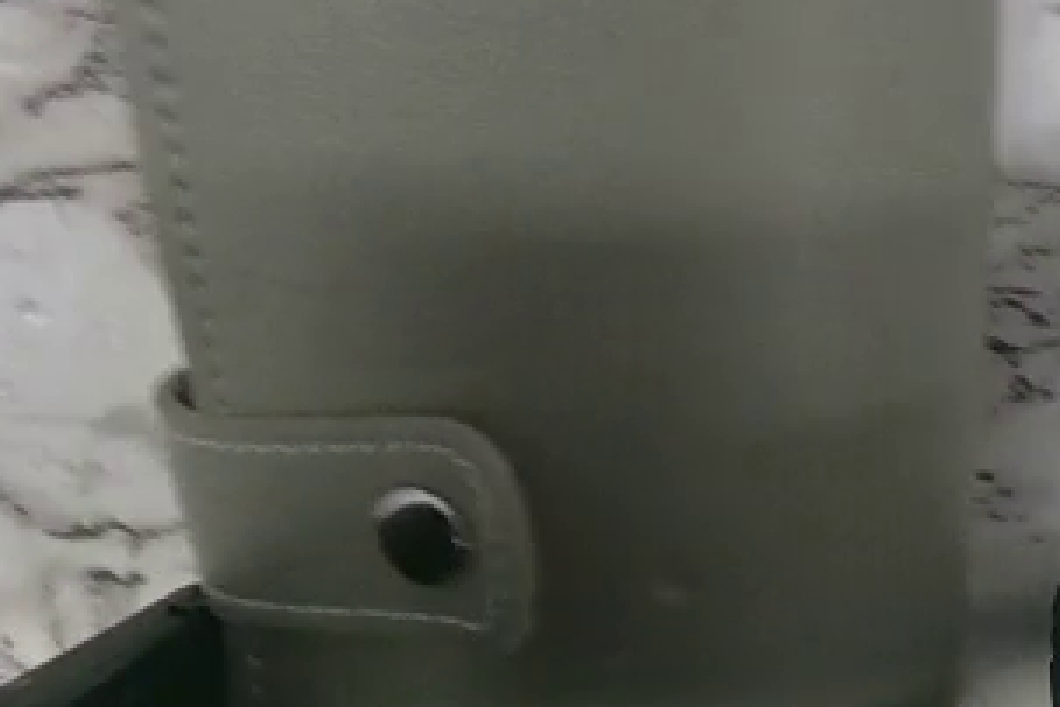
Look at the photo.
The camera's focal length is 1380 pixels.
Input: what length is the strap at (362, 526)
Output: About 3.3 centimetres.
